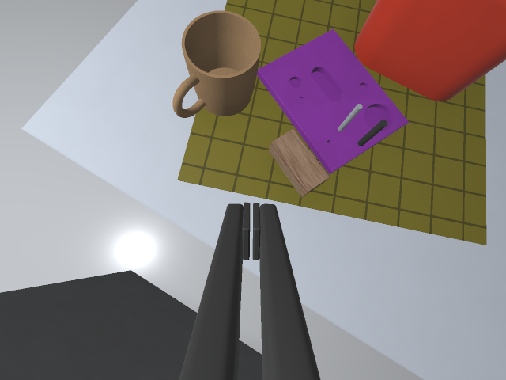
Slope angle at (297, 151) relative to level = 0°
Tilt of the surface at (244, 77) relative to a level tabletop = 90°
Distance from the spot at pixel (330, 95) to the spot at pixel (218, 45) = 16cm
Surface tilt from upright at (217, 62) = 6°
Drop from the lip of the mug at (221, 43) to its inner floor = 8cm
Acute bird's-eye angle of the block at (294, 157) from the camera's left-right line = 56°
